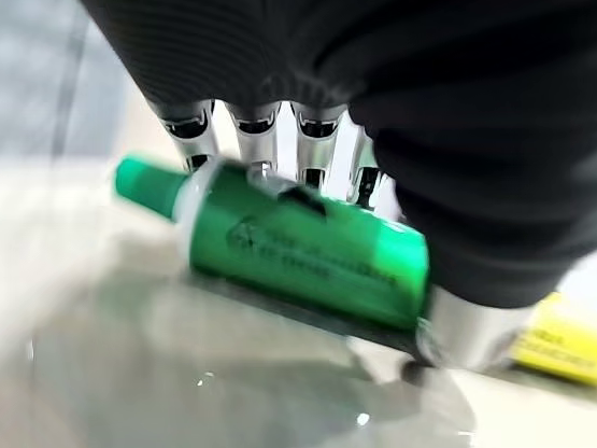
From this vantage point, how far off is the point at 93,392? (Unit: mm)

~100 millimetres.

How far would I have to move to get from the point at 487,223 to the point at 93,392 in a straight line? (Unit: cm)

~11.7 centimetres.

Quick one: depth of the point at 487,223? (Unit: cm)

~6.4 centimetres.

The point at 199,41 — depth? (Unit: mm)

~70 millimetres.

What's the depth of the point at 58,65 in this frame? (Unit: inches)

~18.9 inches.

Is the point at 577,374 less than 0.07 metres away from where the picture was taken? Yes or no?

No.

